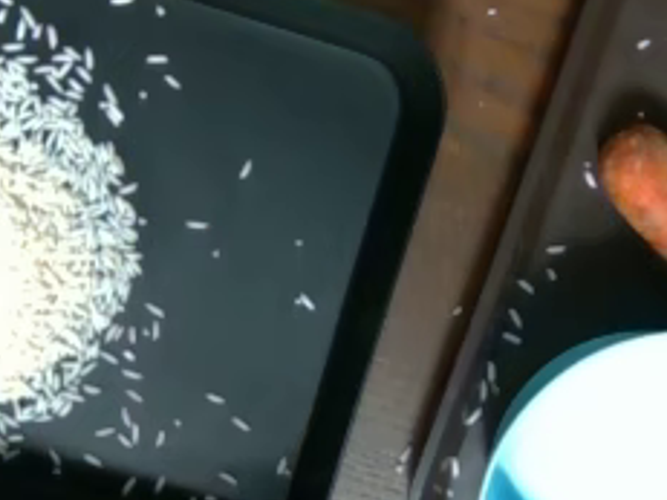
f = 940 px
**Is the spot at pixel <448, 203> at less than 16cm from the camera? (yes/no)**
no

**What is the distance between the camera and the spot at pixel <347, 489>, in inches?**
About 12.8in.

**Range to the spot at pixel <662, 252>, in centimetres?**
It's 29.6cm away.

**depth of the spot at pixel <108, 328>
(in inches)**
The spot at pixel <108, 328> sits about 12.3in away.

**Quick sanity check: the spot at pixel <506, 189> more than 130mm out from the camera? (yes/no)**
yes

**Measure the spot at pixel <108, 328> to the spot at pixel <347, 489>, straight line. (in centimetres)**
Close to 9.8cm.

